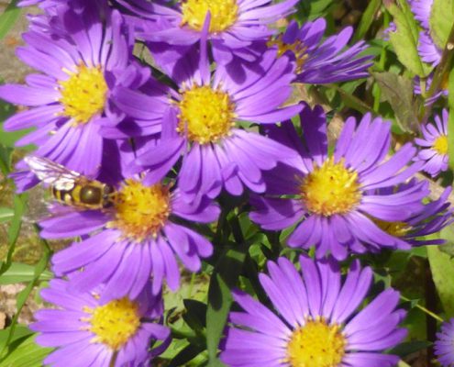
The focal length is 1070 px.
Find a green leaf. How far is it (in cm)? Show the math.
Pixel: (222, 298)
Opposite edges: (208, 365), (232, 249)
Size in the image = sqrt((232 - 208)^2 + (365 - 249)^2) = 118 px
True size: about 1.9 cm
Distance = focal length * true size / size in the image = 1070 * 1.9 / 118 = 17.2 cm
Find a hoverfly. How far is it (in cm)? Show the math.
Pixel: (71, 185)
Opposite edges: (24, 160), (111, 205)
Size in the image = sqrt((111 - 24)^2 + (205 - 160)^2) = 98 px
True size: about 1.6 cm
Distance = focal length * true size / size in the image = 1070 * 1.6 / 98 = 17.5 cm
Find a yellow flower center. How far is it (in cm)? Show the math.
Pixel: (140, 209)
Opposite edges: (123, 233), (161, 184)
Size in the image = sqrt((161 - 123)^2 + (233 - 184)^2) = 62 px
True size: about 1.0 cm
Distance = focal length * true size / size in the image = 1070 * 1.0 / 62 = 17.3 cm
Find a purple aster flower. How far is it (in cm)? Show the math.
Pixel: (131, 239)
Opposite edges: (52, 257), (215, 218)
Size in the image = sqrt((215 - 52)^2 + (257 - 218)^2) = 168 px
True size: about 2.7 cm
Distance = focal length * true size / size in the image = 1070 * 2.7 / 168 = 17.2 cm
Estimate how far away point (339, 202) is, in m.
0.18
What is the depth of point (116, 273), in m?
0.17
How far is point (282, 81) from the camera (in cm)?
16.6
